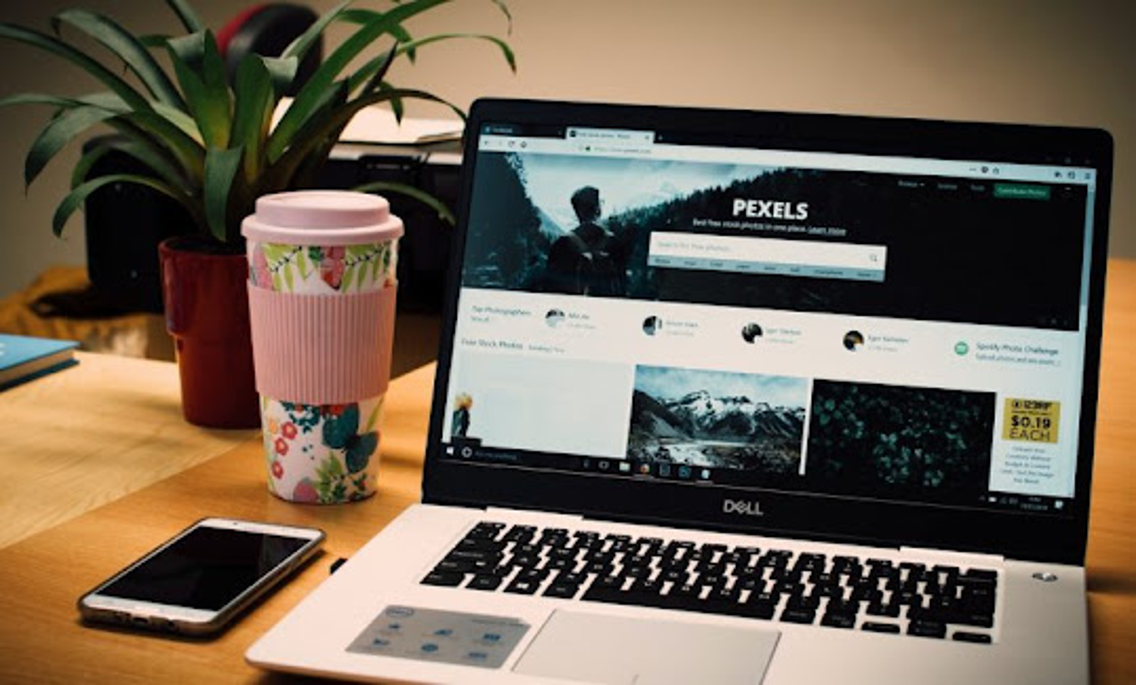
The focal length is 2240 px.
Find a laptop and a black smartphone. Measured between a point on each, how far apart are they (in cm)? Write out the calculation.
Laptop: at (747, 409), depth ≈ 106.2 cm
Black smartphone: at (201, 576), depth ≈ 101.3 cm
Gap across the image ≈ 26.1 cm
Depth gap = 106.2 - 101.3 = 4.9 cm
Total distance = sqrt(gap across the image^2 + depth gap^2) = sqrt(26.1^2 + 4.9^2) = 26.6 cm
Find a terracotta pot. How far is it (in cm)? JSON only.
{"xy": [209, 331], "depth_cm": 125.7}
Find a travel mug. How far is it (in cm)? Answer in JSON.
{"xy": [321, 338], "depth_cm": 111.5}
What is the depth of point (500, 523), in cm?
105.6
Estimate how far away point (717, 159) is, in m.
1.082
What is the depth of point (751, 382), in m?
1.063
